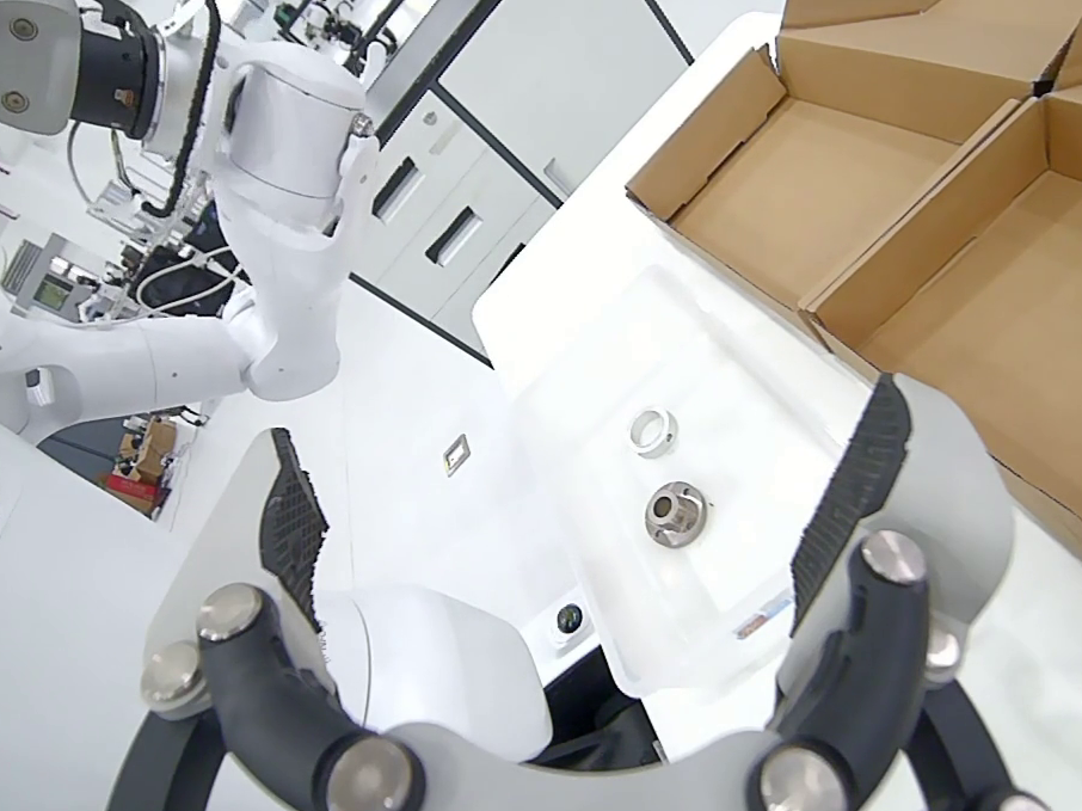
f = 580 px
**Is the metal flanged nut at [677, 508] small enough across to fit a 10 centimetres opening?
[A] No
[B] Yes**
B

